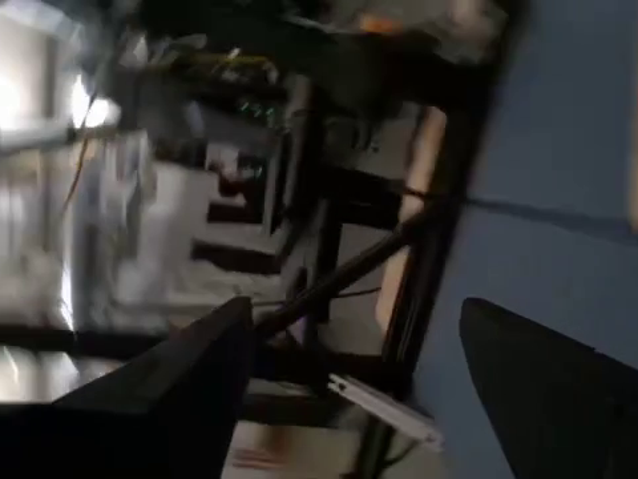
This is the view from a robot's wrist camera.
Input: If I'm looking through this camera, how far away is pixel <295, 181>? Don't use digits.
Output: one hundred two centimetres
Input: Pixel <339, 75> — depth? Don't use digits.
Output: forty-four centimetres
Input: Which sits further from the lens, pixel <528, 35> or pixel <4, 81>?
Output: pixel <4, 81>
Input: distance from camera to pixel <540, 305>? Don't use digits.
Output: thirty-four centimetres
